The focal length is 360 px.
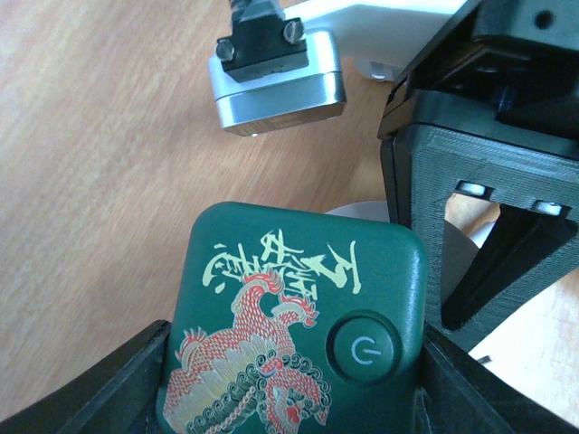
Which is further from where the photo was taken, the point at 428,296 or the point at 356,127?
the point at 356,127

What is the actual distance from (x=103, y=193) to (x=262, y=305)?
13.2cm

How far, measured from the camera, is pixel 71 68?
0.191 m

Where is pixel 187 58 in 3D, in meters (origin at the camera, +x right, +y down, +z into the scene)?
(-0.054, -0.085, 0.192)

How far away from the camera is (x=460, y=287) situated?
126mm

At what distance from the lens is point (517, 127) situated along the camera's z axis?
0.090 m

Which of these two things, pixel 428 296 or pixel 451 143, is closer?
pixel 451 143

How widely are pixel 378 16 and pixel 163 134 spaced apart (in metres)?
0.124

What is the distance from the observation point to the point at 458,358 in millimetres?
71

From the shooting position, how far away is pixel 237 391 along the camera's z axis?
0.077 m

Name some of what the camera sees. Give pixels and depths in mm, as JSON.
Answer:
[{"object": "dark green dragon-print cube socket", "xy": [289, 316], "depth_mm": 79}]

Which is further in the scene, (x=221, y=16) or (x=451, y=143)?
(x=221, y=16)

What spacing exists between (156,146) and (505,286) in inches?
6.41

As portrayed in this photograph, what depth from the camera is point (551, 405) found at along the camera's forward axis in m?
0.155

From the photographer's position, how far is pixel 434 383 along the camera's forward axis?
0.251ft

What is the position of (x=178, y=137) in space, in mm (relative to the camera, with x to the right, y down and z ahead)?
(-56, -39, 182)

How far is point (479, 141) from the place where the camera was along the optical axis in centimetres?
8.7

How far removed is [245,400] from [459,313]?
0.259ft
